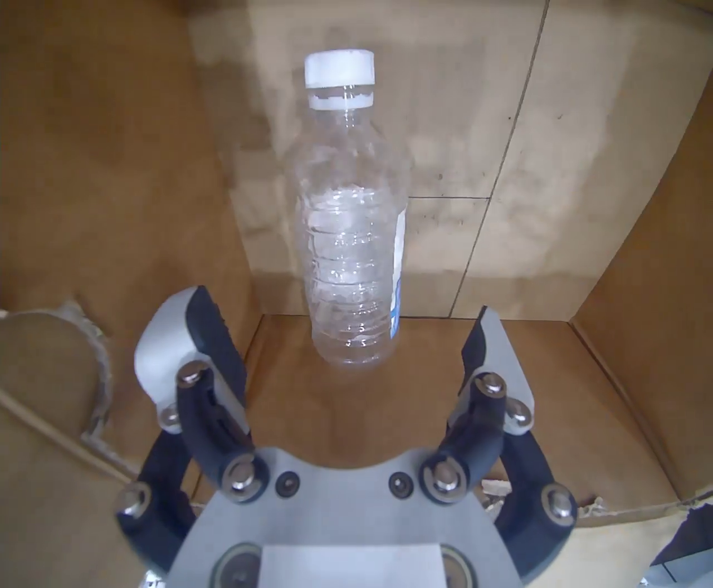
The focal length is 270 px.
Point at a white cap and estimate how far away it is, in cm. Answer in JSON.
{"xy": [337, 68], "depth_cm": 10.3}
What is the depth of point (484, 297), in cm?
22.9
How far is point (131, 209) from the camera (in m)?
0.101
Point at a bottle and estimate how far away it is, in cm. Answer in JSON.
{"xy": [350, 182], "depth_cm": 12.4}
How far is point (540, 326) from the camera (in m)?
0.237
